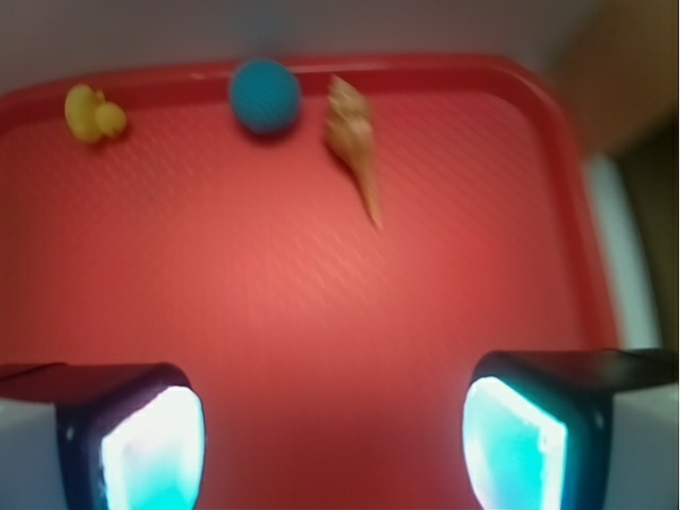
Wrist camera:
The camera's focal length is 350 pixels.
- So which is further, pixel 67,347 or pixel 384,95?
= pixel 384,95
